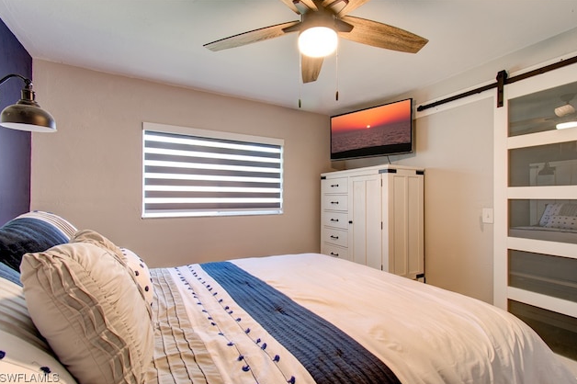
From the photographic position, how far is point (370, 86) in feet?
9.76

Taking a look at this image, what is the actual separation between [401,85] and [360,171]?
1.00 meters

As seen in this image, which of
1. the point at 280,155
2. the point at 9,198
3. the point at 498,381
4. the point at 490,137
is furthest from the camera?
the point at 280,155

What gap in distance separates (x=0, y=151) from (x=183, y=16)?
1.46 m

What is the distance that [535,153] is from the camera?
2.13 m

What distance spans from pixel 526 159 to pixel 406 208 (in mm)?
1036

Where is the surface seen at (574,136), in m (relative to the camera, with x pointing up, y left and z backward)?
(0.39, -2.00, -1.93)

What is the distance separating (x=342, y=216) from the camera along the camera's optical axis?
3.32 meters

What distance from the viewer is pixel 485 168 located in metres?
2.44

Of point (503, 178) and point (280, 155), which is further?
point (280, 155)

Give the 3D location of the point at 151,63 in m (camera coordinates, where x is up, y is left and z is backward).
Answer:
(1.13, 1.21, -2.44)

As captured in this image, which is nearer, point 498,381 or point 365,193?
point 498,381

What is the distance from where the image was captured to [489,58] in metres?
2.35

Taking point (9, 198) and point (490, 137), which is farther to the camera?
point (490, 137)

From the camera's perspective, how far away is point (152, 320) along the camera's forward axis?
1.05 m

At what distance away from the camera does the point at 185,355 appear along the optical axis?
2.93ft

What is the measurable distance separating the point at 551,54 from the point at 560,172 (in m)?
0.89

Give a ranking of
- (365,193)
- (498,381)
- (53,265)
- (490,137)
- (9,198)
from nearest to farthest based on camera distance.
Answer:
(53,265)
(498,381)
(9,198)
(490,137)
(365,193)

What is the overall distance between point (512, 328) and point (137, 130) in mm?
3129

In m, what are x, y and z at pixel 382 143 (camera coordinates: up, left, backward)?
(0.56, -1.10, -3.22)

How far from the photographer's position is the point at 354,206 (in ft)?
10.3

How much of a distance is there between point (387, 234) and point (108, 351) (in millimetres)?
2521

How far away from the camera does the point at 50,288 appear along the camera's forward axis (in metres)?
0.65
